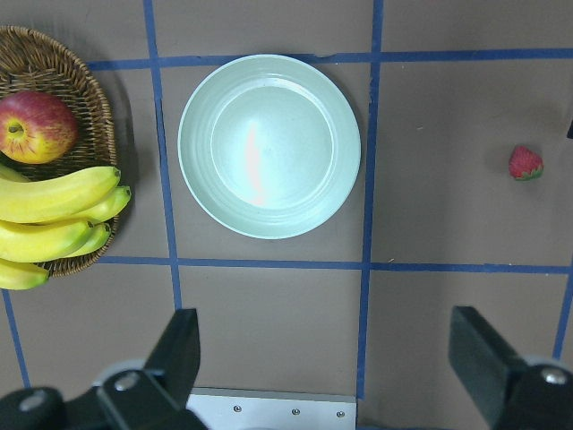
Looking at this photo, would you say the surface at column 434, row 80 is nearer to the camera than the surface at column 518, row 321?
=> yes
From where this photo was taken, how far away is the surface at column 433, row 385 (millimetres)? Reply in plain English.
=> 547 millimeters.
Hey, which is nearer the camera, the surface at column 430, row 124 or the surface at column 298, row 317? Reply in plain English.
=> Pretty sure it's the surface at column 430, row 124.
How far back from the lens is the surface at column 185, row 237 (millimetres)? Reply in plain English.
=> It's 517 millimeters away.
